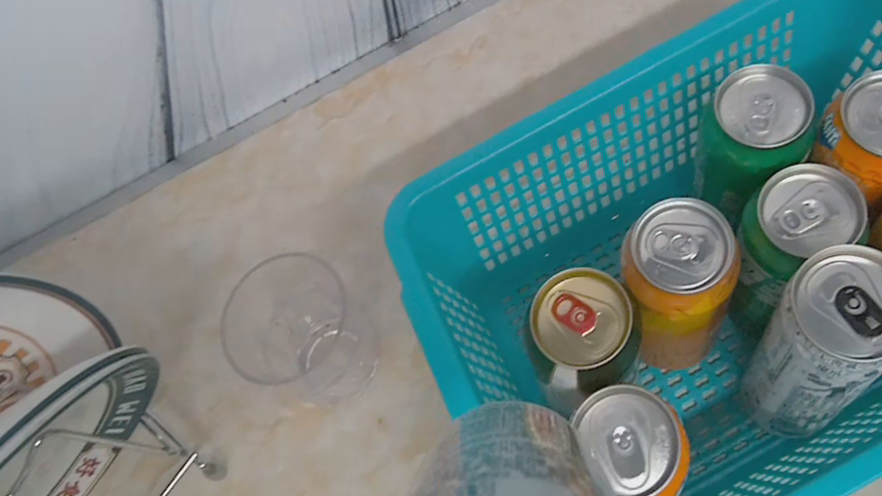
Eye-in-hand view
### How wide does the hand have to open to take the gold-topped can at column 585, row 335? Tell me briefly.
Roughly 2.3 inches.

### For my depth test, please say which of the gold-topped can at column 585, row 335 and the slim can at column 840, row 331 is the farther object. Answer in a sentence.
The more distant is the gold-topped can.

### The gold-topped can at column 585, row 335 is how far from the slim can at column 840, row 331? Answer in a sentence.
It comes to 4.6 inches.

